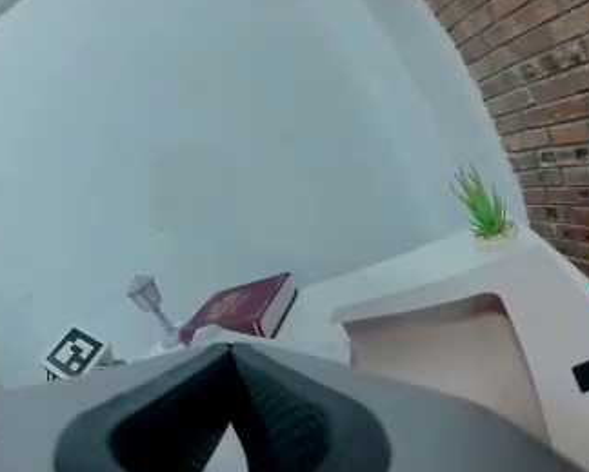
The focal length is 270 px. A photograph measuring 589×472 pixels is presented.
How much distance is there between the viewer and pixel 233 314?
19.31 inches

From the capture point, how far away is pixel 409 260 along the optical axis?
18.36 inches

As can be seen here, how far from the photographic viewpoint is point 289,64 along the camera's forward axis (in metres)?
0.742

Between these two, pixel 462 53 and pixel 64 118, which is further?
pixel 462 53

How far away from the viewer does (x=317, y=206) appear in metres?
0.823

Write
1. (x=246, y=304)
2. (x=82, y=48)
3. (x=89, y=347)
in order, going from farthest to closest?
(x=82, y=48)
(x=246, y=304)
(x=89, y=347)

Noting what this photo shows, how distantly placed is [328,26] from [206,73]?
0.431 m

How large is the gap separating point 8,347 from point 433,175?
1.596 metres

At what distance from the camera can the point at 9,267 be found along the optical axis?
0.626 meters

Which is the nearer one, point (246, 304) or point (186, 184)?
point (246, 304)

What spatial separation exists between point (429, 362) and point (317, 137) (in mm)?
675

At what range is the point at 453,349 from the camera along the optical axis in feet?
0.883

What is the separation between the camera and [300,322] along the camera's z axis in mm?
461

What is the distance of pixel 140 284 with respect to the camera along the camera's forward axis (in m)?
0.551

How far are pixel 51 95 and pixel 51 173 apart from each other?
0.260 metres

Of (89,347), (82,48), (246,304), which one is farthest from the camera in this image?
(82,48)

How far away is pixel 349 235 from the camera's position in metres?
0.860

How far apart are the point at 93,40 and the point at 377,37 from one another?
0.880 m

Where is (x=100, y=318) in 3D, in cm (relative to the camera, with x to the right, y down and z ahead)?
(-59.5, 28.2, 72.7)

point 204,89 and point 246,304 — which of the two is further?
point 204,89

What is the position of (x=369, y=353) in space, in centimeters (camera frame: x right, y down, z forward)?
(9.2, 14.0, 32.7)

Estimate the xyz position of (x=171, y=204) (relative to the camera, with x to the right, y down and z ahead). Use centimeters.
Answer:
(-34.8, -8.7, 72.7)

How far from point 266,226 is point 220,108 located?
37.2cm
